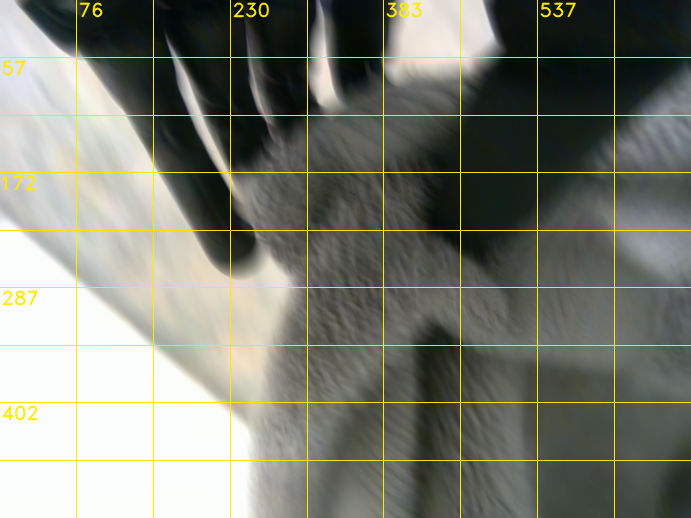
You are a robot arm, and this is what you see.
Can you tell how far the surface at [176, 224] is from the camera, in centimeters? 46 cm.
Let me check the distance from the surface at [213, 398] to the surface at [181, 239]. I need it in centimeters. 18 cm.
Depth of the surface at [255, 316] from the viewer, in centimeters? 48 cm.
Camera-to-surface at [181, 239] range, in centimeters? 46 cm.
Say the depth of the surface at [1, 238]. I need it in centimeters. 43 cm.
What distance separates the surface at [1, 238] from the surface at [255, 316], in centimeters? 27 cm.
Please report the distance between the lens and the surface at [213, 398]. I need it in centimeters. 47 cm.
